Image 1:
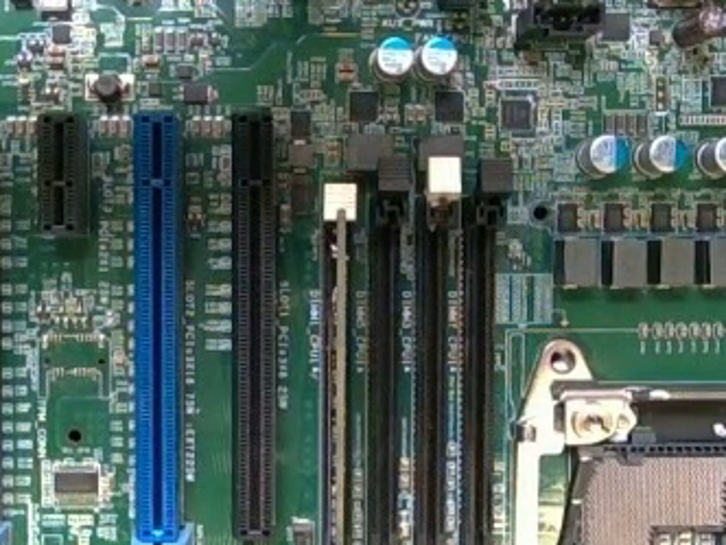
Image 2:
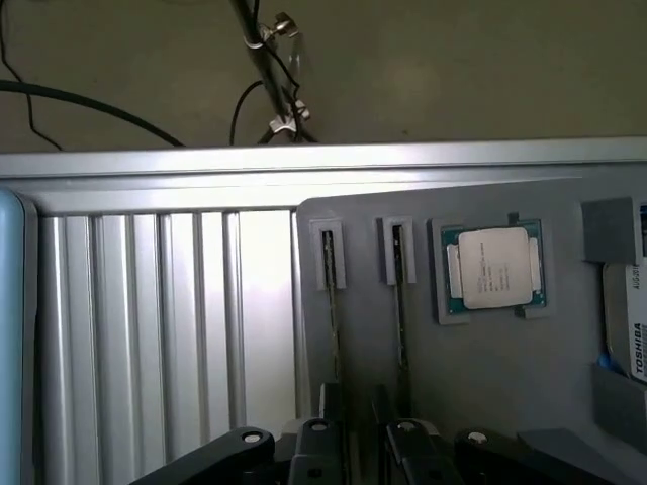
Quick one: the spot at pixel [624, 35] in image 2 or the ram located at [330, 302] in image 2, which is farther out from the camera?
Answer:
the spot at pixel [624, 35] in image 2
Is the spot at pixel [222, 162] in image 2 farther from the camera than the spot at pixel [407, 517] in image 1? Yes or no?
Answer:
yes
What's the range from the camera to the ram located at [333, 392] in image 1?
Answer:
189 millimetres
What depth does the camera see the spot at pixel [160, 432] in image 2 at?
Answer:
237 millimetres
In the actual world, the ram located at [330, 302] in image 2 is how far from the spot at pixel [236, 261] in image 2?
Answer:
65 millimetres
